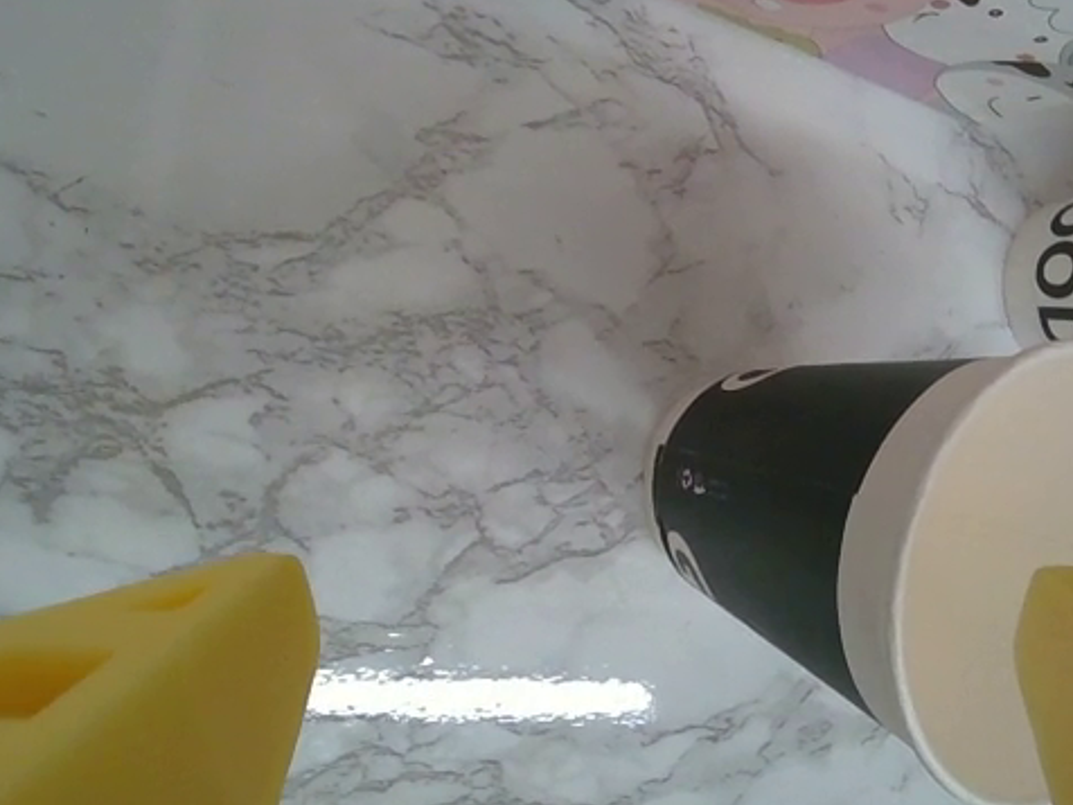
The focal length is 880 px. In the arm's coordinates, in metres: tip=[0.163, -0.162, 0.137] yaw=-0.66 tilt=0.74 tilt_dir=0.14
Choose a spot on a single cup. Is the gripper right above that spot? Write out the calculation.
Single cup: at (911, 564)
Going straight down, the gripper lands at: (374, 455)
Error right in the image ≈ 0.058 m
Error up in the image ≈ -0.008 m
Image right, in the arm's axes = (cos(yaw), sin(yaw)) = (cos(-0.66), sin(-0.66)) = (0.790, -0.613)
Image up, in the arm's axes = (-sin(yaw), cos(yaw)) = (0.613, 0.790)
Move = error right × image right + error up × image up = 0.058 × (0.790, -0.613) + (-0.008) × (0.613, 0.790) = (0.041, -0.042) m
New position = tip + move = (0.163, -0.162) + (0.041, -0.042) = (0.204, -0.204) m
Length of the move = √(0.041² + (-0.042)²) = 0.059 m
Lined up (within 0.02 m)? 0.059 ≥ 0.02, so no
